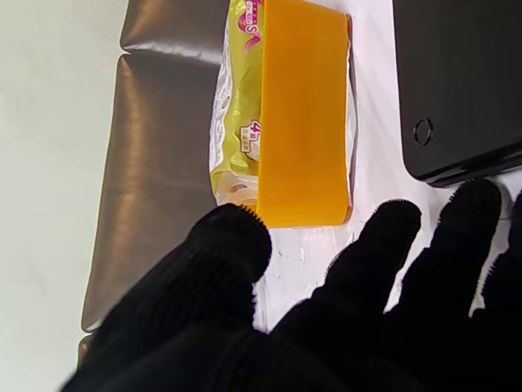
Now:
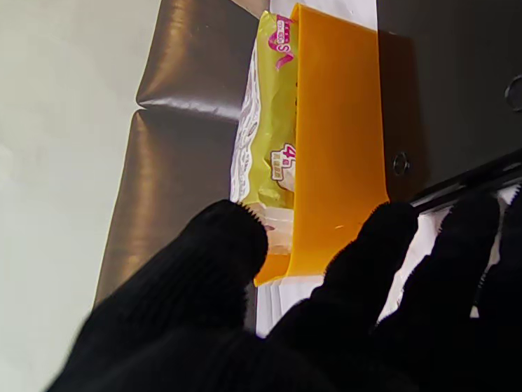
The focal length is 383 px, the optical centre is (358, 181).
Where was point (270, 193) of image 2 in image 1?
[239, 163]
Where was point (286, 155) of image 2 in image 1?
[253, 130]
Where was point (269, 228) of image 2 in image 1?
[240, 189]
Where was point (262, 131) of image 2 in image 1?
[232, 108]
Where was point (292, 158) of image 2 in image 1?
[258, 132]
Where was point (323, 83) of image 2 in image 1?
[286, 65]
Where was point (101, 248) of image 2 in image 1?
[98, 187]
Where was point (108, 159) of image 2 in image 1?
[97, 104]
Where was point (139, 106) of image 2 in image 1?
[123, 50]
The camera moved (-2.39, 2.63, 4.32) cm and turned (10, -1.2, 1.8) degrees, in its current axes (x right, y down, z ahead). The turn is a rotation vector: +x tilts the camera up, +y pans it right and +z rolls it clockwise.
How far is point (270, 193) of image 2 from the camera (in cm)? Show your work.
In image 1: (239, 163)
Lens distortion: small
Corrected for the turn = (239, 163) rotated by (-10, 1.2, -1.8) degrees = (247, 234)
Parallax in y = 234 - 193 = 41 px
Pixels from centre = 234 - 181 = 53 px
Depth = (focal length * move down - pixels from centre * move ahead) / parallax = (383 * 2.63 - 53 * 4.32) / 41 = (1007.29 - 228.96) / 41 = 778.33 / 41 = 19.0 cm
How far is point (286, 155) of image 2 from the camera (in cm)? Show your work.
In image 1: (253, 130)
Lens distortion: small
Corrected for the turn = (253, 130) rotated by (-10, 1.2, -1.8) degrees = (262, 200)
Parallax in y = 200 - 155 = 45 px
Pixels from centre = 200 - 181 = 19 px
Depth = (focal length * move down - pixels from centre * move ahead) / parallax = (383 * 2.63 - 19 * 4.32) / 45 = (1007.29 - 82.08) / 45 = 925.21 / 45 = 20.6 cm
